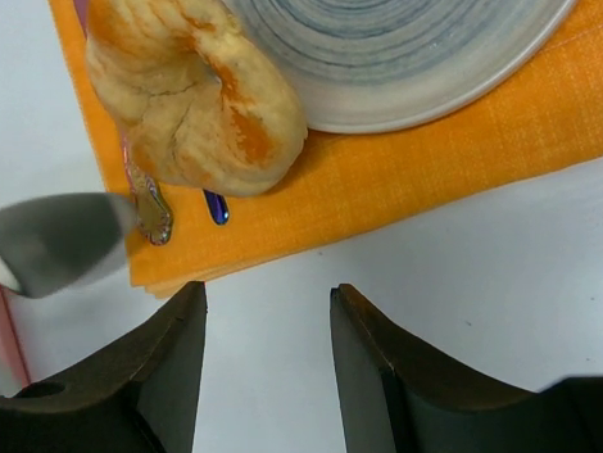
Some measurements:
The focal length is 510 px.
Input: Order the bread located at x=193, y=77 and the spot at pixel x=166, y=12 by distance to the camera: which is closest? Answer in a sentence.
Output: Depth-wise, of the bread located at x=193, y=77 and the spot at pixel x=166, y=12, the nearer is the spot at pixel x=166, y=12.
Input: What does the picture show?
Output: A robot gripper's black fingers are over a white surface near an orange mat, with a bread roll and a round grey plate on it.
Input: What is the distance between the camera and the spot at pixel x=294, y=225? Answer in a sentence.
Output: From the viewpoint of this photo, the spot at pixel x=294, y=225 is 25.6 centimetres away.
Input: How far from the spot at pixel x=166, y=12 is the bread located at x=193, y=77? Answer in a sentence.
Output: Between the bread located at x=193, y=77 and the spot at pixel x=166, y=12, the distance is 3.8 centimetres.
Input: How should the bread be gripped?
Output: Hold it gently by its sides so it isn't squashed.
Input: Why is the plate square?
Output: It isn't; the plate is round.
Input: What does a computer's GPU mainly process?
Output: Graphics
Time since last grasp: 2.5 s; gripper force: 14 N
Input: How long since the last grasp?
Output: 2.5 s
